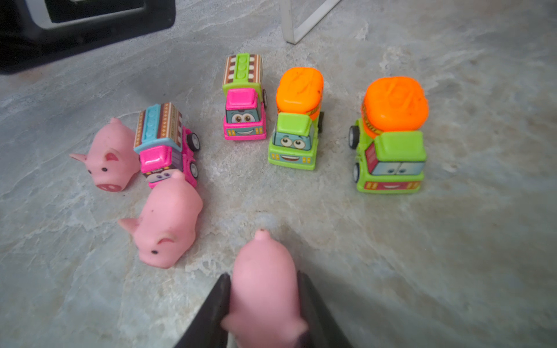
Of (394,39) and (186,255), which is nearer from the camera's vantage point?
(186,255)

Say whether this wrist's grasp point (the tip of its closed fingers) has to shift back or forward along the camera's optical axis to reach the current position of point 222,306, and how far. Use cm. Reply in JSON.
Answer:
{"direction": "back", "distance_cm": 2.0}

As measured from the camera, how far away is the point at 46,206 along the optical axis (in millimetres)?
158

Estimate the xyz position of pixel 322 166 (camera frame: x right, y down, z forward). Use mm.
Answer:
(38, -4, 124)

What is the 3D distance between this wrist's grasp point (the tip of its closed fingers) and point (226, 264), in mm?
26

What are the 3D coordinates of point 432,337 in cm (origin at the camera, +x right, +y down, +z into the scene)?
(7.1, 6.4, 8.2)

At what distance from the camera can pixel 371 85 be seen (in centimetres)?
10.1

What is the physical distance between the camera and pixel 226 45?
201 mm

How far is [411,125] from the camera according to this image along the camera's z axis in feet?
0.289

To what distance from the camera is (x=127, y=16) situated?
0.099 meters

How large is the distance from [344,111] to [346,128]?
0.048ft

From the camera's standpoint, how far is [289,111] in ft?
0.355

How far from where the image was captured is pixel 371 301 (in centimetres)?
9.1

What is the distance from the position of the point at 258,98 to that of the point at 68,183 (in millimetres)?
172

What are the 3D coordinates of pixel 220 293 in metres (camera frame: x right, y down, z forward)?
(-0.017, 0.045, 0.079)

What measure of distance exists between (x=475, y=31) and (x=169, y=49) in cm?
27.4

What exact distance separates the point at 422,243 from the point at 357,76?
11.5 cm

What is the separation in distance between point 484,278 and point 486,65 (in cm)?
13.1

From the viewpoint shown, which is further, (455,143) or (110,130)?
(110,130)

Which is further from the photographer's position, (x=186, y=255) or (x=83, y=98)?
(x=83, y=98)

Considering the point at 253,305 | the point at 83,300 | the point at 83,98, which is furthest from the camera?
the point at 83,98

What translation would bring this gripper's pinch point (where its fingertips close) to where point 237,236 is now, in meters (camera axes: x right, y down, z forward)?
(-0.014, -0.015, 0.022)

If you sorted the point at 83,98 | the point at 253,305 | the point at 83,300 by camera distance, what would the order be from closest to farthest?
the point at 253,305, the point at 83,300, the point at 83,98

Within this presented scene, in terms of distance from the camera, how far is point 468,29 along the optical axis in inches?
5.79

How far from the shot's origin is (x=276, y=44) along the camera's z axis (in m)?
0.186

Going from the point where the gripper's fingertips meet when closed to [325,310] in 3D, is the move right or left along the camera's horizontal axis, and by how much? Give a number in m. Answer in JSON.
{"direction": "right", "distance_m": 0.023}

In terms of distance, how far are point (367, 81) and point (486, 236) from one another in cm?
11.0
